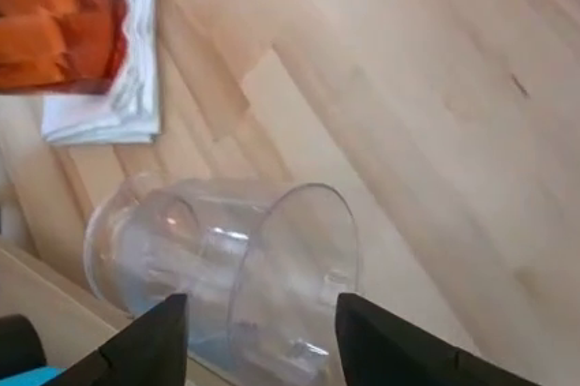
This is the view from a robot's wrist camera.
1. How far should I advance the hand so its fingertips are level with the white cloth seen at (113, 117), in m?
0.17 m.
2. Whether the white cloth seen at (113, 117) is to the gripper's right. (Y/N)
N.
